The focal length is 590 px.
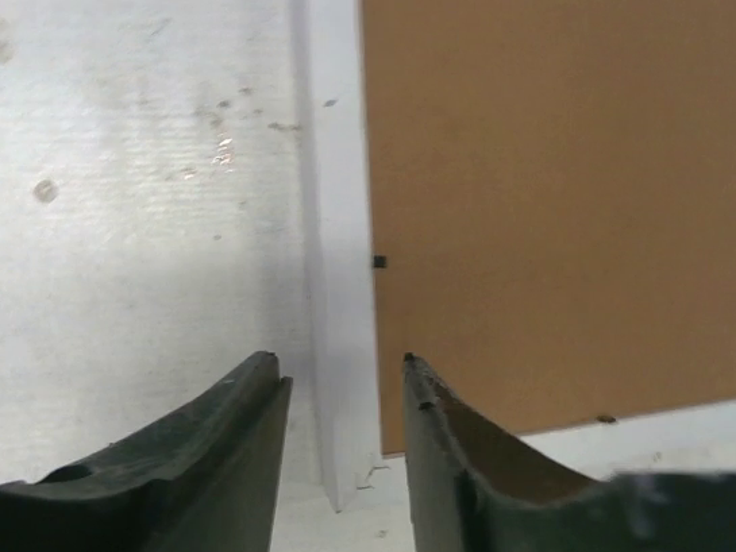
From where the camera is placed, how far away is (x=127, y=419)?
0.684 ft

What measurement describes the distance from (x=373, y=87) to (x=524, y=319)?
0.104 metres

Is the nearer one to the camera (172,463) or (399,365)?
(172,463)

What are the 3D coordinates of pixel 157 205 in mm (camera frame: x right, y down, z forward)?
(-75, -25, 207)

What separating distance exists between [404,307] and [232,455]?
12.7cm

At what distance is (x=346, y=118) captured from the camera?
0.653ft

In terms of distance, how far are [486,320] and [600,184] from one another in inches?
2.80

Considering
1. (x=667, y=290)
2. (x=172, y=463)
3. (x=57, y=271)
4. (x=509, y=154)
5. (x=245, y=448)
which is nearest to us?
(x=172, y=463)

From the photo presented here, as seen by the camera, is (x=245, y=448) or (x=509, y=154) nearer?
(x=245, y=448)

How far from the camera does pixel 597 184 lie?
233 millimetres

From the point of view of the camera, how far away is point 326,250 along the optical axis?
7.90 inches

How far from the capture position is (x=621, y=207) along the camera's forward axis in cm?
23.7

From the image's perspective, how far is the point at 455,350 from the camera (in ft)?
0.724

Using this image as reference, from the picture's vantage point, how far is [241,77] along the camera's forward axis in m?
0.213

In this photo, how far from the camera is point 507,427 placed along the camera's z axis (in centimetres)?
23.0

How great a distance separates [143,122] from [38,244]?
55 mm

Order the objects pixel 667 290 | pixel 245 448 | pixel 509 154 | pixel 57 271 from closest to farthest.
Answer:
pixel 245 448
pixel 57 271
pixel 509 154
pixel 667 290

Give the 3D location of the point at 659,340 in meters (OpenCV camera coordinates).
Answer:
(0.123, 0.028, 0.247)

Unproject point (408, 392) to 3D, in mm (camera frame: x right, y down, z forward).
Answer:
(9, 25, 125)

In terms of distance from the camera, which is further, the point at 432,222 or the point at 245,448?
the point at 432,222

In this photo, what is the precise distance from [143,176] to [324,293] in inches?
3.00

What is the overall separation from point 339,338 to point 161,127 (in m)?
0.097

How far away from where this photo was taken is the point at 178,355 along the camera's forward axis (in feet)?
0.696
